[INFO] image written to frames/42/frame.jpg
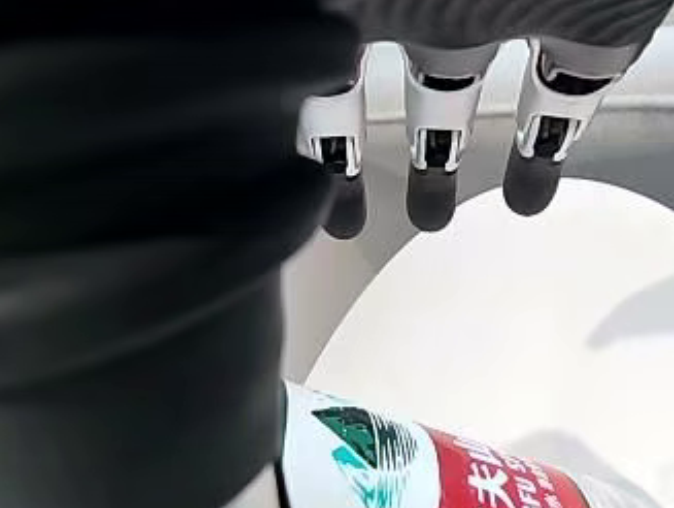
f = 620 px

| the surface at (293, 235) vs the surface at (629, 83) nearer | The surface at (293, 235). |
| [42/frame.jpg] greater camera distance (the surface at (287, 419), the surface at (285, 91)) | The surface at (287, 419). |
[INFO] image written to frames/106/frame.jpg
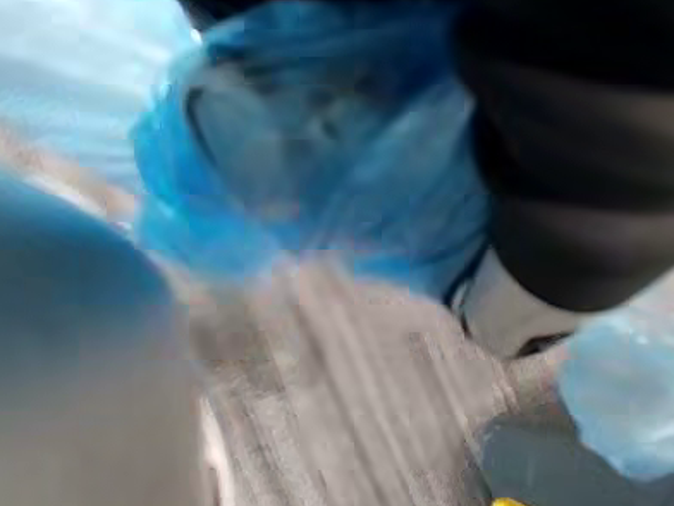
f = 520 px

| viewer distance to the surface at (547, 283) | 74 mm. |
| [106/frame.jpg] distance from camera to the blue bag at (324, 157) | 95 mm. |
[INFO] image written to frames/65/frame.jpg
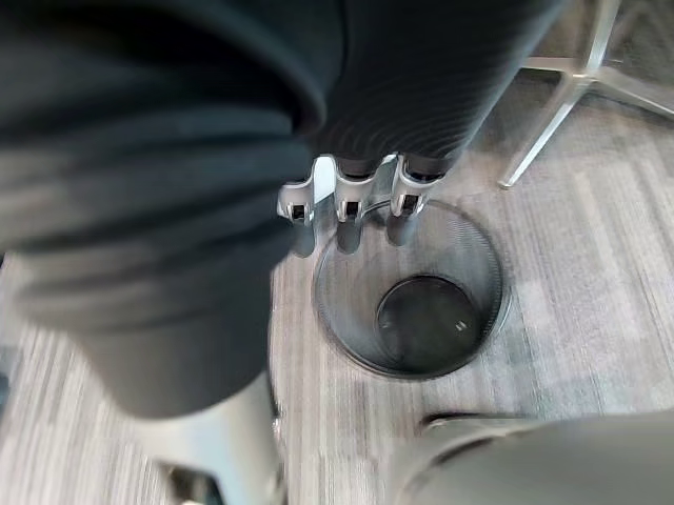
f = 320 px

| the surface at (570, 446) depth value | 195 mm. |
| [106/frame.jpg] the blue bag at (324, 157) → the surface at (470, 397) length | 630 mm. |
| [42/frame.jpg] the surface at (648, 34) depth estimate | 92 mm. |
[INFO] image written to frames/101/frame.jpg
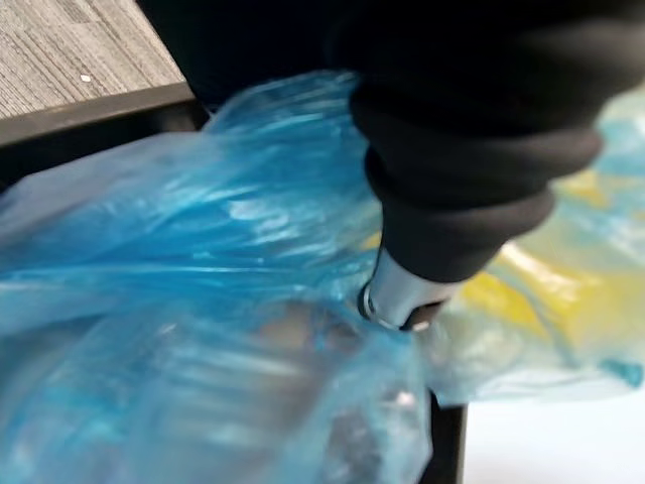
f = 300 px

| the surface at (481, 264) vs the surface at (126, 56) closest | The surface at (481, 264). |
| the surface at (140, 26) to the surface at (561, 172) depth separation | 548 mm. |
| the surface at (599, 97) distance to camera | 97 mm. |
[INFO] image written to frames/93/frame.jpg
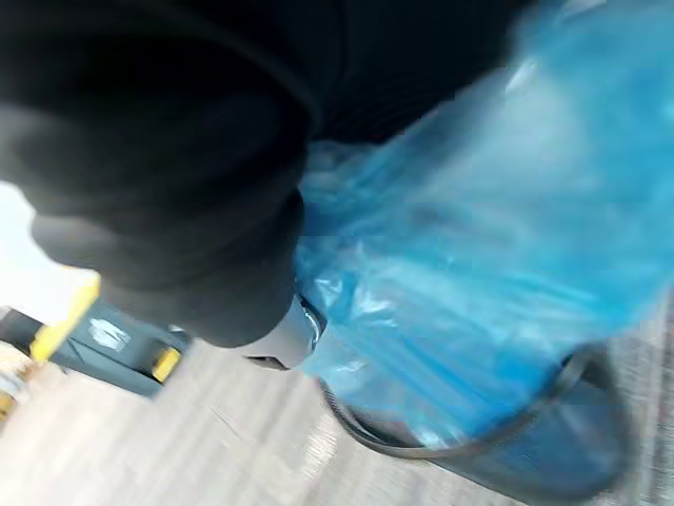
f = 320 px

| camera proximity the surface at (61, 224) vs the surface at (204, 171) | The surface at (204, 171). |
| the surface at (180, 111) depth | 77 mm. |
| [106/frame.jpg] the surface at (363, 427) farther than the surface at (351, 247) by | 512 mm. |
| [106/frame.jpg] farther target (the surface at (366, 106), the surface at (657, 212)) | The surface at (366, 106). |
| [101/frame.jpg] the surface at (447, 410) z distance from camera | 168 mm. |
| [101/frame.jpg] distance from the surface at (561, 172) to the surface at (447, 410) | 135 mm. |
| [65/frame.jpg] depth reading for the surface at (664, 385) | 447 mm. |
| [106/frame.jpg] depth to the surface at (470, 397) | 662 mm. |
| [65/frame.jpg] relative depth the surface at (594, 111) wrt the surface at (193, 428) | 513 mm. |
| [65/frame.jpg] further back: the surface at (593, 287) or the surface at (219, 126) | The surface at (593, 287). |
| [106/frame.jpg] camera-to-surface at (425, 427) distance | 639 mm. |
